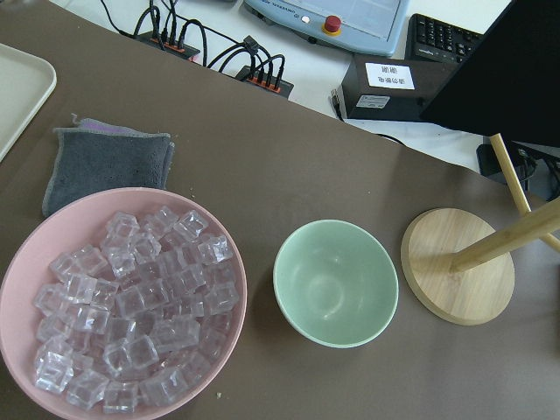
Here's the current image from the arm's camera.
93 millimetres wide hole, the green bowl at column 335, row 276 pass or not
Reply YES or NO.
NO

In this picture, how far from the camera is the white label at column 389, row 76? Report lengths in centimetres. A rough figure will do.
roughly 68 centimetres

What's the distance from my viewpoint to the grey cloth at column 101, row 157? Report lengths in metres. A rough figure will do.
roughly 0.48 metres

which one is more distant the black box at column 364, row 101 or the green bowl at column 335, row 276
the black box

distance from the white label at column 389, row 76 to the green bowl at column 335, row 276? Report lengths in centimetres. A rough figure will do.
roughly 39 centimetres

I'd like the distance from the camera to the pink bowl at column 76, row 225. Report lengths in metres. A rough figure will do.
roughly 0.38 metres

